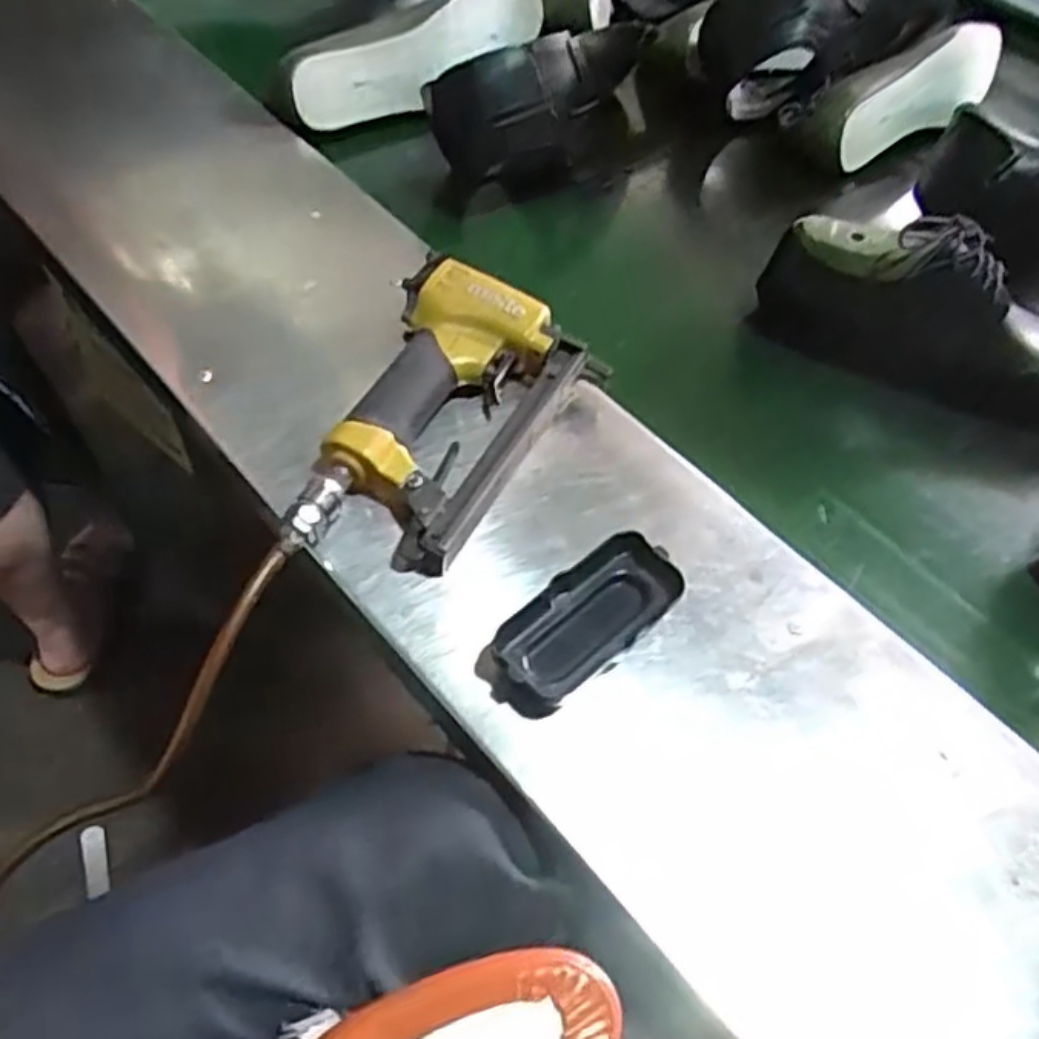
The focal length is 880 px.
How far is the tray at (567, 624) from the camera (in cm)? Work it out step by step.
Edge pixels: (494, 697), (662, 549)
Actual size ~ 12.2 cm
Apparent size = sqrt((662 - 494)**2 + (697 - 549)**2) = 224 px
Depth = focal length * actual size / apparent size = 880 * 12.2 / 224 = 47.9 cm
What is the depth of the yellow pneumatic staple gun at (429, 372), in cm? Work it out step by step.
Edge pixels: (534, 297), (397, 569)
Actual size ~ 18.8 cm
Apparent size = sqrt((534 - 397)**2 + (569 - 297)**2) = 305 px
Depth = focal length * actual size / apparent size = 880 * 18.8 / 305 = 54.2 cm
